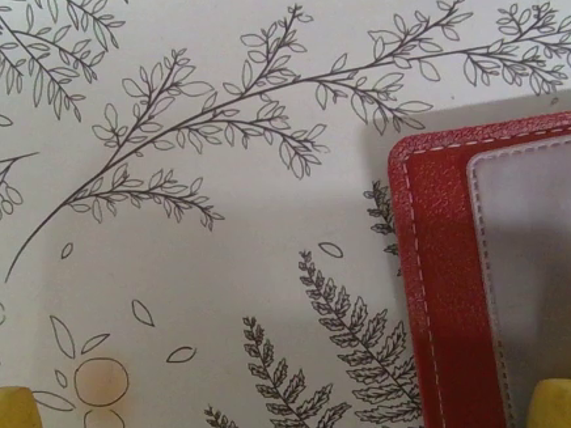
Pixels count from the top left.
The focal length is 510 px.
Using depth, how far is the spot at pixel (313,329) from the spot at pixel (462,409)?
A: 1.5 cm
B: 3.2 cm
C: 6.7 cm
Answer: B: 3.2 cm
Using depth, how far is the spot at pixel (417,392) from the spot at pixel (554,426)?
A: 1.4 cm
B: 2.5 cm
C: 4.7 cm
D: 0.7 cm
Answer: B: 2.5 cm
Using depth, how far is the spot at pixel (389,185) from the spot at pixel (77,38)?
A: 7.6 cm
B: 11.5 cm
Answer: A: 7.6 cm
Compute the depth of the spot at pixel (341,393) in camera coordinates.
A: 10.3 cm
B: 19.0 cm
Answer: A: 10.3 cm
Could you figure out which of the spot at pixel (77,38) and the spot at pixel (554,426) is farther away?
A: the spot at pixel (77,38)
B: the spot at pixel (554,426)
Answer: A: the spot at pixel (77,38)
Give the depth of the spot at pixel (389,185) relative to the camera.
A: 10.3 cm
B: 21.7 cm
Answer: A: 10.3 cm
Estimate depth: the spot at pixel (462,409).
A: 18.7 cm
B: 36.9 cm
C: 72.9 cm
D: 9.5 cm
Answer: D: 9.5 cm
